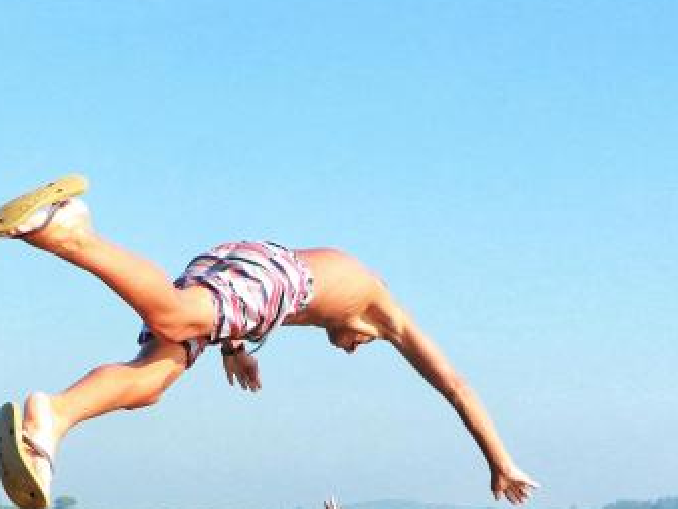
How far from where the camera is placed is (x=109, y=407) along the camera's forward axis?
7662mm

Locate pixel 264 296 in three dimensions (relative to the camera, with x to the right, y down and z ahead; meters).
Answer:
(-0.40, 0.23, 8.11)

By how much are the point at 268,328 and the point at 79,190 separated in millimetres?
1680

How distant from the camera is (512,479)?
9.79 m

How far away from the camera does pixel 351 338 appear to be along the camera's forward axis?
30.3 ft

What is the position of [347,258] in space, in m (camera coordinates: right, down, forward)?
(0.04, 0.02, 8.88)

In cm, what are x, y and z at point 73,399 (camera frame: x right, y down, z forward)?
(-132, 72, 742)

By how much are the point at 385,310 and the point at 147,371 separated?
1882mm

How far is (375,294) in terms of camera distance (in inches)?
354

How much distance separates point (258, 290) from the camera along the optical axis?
8.06 meters

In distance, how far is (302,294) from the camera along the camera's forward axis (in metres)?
8.44

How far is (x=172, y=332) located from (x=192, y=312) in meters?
0.17

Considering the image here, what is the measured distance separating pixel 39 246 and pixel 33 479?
3.62 ft

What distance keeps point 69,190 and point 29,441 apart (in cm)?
123

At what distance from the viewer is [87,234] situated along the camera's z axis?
700 centimetres

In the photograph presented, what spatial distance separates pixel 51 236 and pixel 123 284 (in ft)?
1.66

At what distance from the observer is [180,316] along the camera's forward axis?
24.9 feet

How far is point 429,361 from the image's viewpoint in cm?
953
